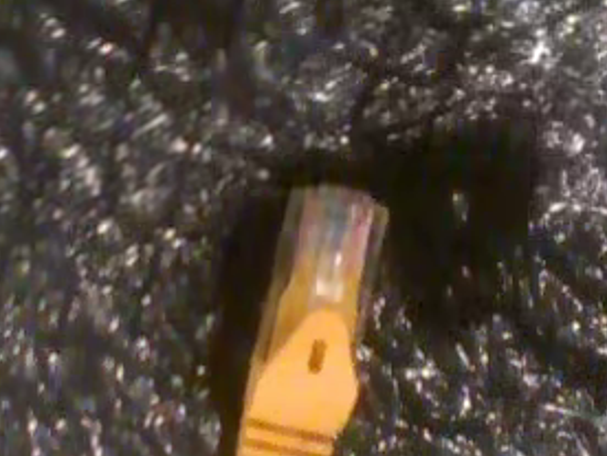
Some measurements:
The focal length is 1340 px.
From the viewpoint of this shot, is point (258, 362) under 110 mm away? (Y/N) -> N
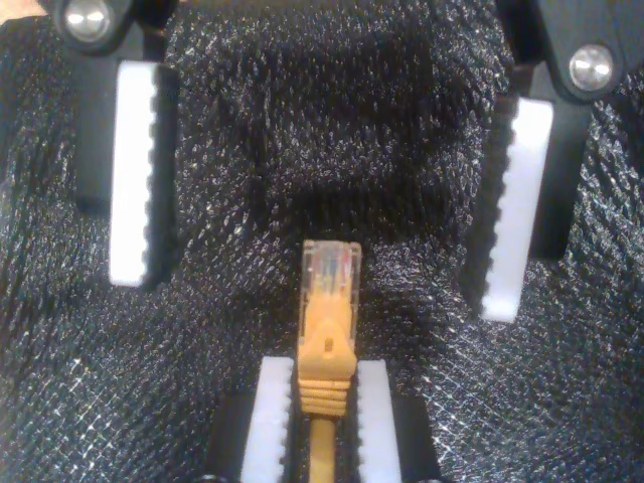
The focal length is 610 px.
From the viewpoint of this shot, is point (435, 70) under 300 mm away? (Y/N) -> N
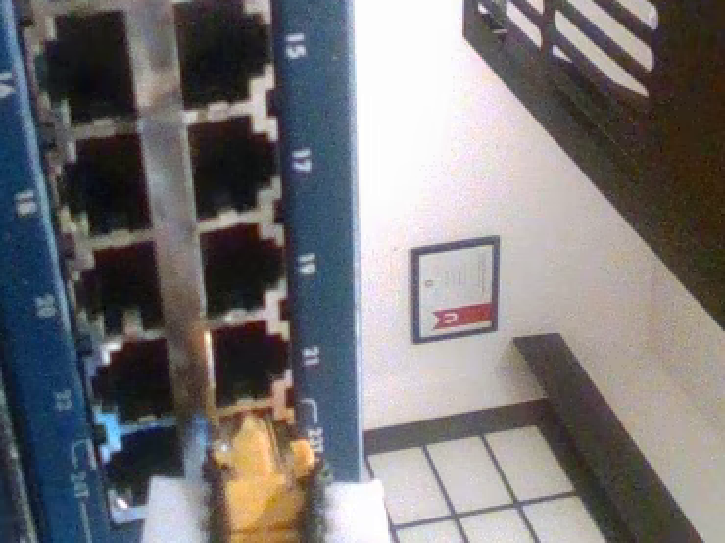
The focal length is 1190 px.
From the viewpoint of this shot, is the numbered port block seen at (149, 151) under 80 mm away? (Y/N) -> N
